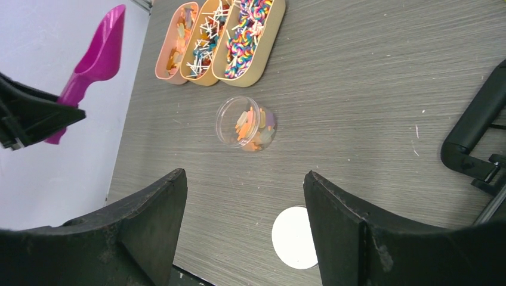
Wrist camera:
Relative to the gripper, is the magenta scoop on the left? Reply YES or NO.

YES.

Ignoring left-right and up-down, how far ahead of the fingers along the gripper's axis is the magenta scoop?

0.234 m.

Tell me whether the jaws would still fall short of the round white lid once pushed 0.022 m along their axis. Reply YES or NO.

YES.

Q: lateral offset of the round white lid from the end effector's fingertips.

Right by 0.062 m.

